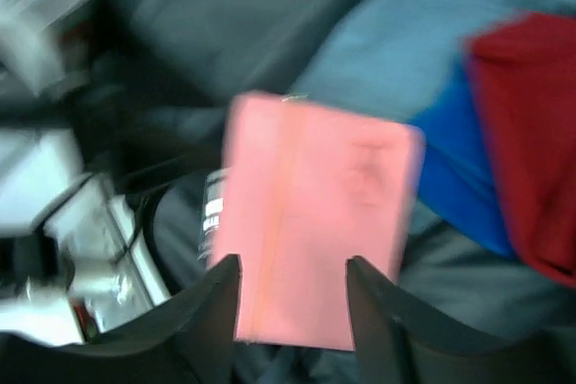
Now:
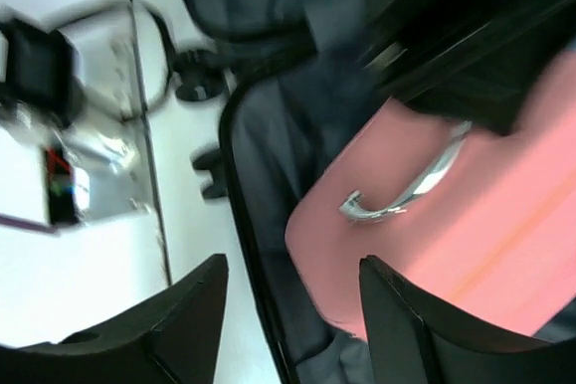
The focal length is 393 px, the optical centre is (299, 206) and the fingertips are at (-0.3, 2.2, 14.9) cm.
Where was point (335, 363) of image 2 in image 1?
[285, 376]
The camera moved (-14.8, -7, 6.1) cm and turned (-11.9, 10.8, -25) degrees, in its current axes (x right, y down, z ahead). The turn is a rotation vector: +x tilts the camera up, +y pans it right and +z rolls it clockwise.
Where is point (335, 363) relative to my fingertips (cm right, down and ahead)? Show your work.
Match in image 1: (285, 376)
Lens distortion: small
With the camera's turn undone = (285, 376) rotated by (11.9, -10.8, 25) degrees = (162, 256)
Disparity in x = 162 − 335 = -173 px
Pixels from centre = 162 − 299 = -137 px
Depth = (focal length × move right − pixels from centre × move ahead) / disparity = (393 × (-14.8) − (-137) × 6.1) / (-173) = (-5816.4 − (-835.7)) / (-173) = -4980.7 / (-173) = 28.8 cm
Right of the camera = (x − centre x) × depth / focal length = (335 − 299) × 28.8 / 393 = 2.6 cm
Down from the camera = (y − centre y) × depth / focal length = (363 − 206) × 28.8 / 393 = 11.5 cm
From the fingertips = (right, down, depth) − fingertips = (2.6, 11.5, 28.8) − (-0.3, 2.2, 14.9) = (2.9, 9.3, 13.9) cm
If I closed now, would that point be between the fingertips? no
